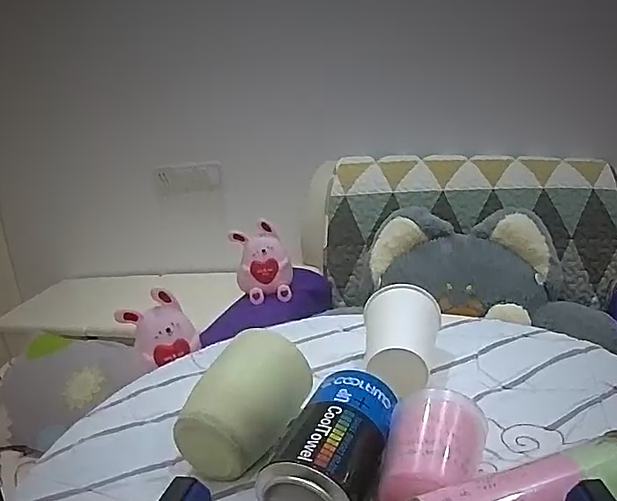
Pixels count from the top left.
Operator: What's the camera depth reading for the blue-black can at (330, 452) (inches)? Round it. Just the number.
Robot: 12
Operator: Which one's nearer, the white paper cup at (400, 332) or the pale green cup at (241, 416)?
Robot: pale green cup
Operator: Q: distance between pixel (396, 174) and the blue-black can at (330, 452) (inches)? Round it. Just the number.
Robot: 39
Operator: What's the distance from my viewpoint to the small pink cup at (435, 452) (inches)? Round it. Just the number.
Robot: 11
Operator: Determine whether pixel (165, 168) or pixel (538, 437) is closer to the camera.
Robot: pixel (538, 437)
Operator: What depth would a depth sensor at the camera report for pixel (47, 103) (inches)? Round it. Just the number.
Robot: 67
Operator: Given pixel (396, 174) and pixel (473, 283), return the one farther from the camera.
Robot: pixel (396, 174)
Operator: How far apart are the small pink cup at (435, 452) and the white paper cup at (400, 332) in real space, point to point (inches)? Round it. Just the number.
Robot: 6
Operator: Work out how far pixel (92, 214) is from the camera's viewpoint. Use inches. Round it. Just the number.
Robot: 69
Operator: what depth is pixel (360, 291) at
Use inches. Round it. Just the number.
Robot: 45
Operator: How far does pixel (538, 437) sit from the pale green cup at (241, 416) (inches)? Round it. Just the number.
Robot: 9
